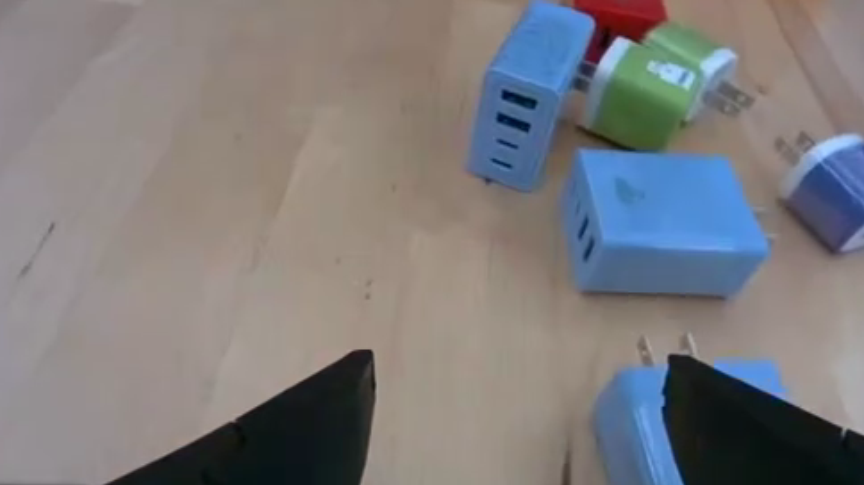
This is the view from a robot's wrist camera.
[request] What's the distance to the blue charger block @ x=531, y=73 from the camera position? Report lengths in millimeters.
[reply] The camera is 187 mm from the blue charger block @ x=531, y=73.
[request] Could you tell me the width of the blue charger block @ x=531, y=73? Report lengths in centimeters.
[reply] Something like 2.7 cm.
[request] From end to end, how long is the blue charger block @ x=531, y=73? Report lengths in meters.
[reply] I'd put the blue charger block @ x=531, y=73 at 0.068 m.
